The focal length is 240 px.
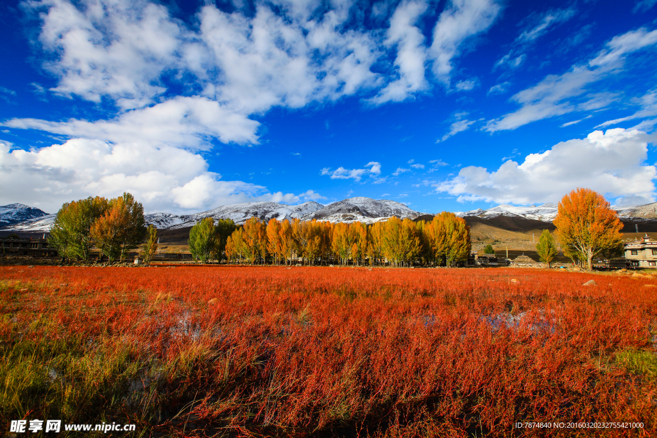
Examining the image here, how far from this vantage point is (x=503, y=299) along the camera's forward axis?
1030 cm

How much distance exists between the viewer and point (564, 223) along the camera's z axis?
116ft

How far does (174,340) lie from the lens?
490 centimetres

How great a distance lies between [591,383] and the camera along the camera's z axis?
4137 millimetres

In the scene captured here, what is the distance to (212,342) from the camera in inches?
181

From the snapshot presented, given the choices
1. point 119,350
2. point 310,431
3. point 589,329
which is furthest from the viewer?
point 589,329

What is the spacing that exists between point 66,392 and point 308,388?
2832mm

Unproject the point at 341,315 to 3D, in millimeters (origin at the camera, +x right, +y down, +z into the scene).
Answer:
(355, 2727, 6941)

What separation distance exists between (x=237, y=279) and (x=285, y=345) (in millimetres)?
12035

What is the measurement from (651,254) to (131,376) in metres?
77.1

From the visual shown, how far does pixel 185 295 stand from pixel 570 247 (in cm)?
5353

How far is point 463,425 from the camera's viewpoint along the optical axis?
9.88 feet

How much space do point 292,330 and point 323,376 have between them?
2.30 m

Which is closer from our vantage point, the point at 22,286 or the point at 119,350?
the point at 119,350

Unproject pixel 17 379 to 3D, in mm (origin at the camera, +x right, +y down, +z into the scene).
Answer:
(-3896, 2018, 3070)

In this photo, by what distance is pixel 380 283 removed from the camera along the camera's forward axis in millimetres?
14336

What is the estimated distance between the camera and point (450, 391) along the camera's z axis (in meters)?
3.43

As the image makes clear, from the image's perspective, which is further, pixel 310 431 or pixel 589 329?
pixel 589 329

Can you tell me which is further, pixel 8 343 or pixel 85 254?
pixel 85 254

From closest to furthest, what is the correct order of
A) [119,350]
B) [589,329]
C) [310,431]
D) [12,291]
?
[310,431]
[119,350]
[589,329]
[12,291]

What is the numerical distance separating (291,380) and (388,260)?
51.7 m

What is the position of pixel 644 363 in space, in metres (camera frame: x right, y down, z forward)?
(6.24, 2.86, 4.84)

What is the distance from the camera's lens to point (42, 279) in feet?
42.7
